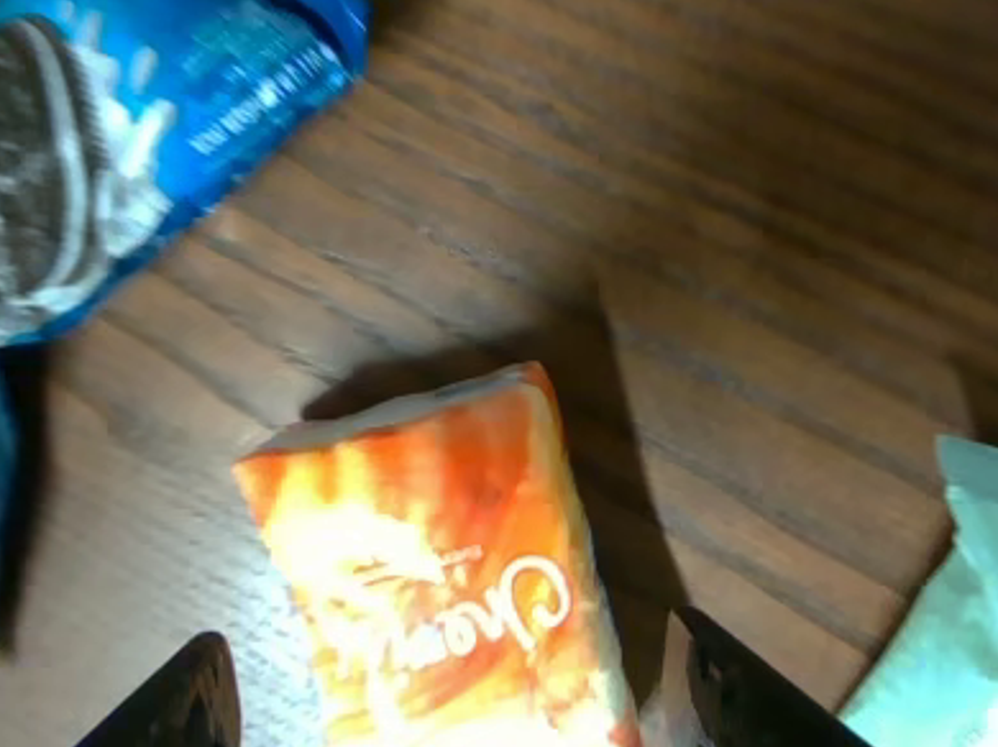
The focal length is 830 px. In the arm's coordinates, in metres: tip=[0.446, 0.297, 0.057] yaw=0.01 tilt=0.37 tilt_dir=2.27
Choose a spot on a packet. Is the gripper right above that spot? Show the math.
Packet: pixel (415, 505)
Going straight down, the gripper lands at: (480, 586)
Gap right in the picture ≈ -0.010 m
Gap up in the picture ≈ 0.012 m
Picture right, in the arm's axes = (cos(yaw), sin(yaw)) = (cos(0.01), sin(0.01)) = (1.000, 0.010)
Picture up, in the arm's axes = (-sin(yaw), cos(yaw)) = (-0.010, 1.000)
Move = gap right × picture right + gap up × picture up = -0.010 × (1.000, 0.010) + 0.012 × (-0.010, 1.000) = (-0.010, 0.012) m
New position = tip + move = (0.446, 0.297) + (-0.010, 0.012) = (0.436, 0.309) m
Distance to move = √((-0.010)² + 0.012²) = 0.016 m
Lined up (within 0.02 m)? 0.016 < 0.02, so yes
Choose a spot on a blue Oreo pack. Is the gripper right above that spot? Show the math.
Blue Oreo pack: pixel (165, 44)
Going straight down, the gripper lands at: (480, 586)
Gap right in the picture ≈ -0.048 m
Gap up in the picture ≈ 0.081 m
Picture right, in the arm's axes = (cos(yaw), sin(yaw)) = (cos(0.01), sin(0.01)) = (1.000, 0.010)
Picture up, in the arm's axes = (-sin(yaw), cos(yaw)) = (-0.010, 1.000)
Move = gap right × picture right + gap up × picture up = -0.048 × (1.000, 0.010) + 0.081 × (-0.010, 1.000) = (-0.049, 0.081) m
New position = tip + move = (0.446, 0.297) + (-0.049, 0.081) = (0.397, 0.378) m
Distance to move = √((-0.049)² + 0.081²) = 0.095 m
Lined up (within 0.02 m)? 0.095 ≥ 0.02, so no
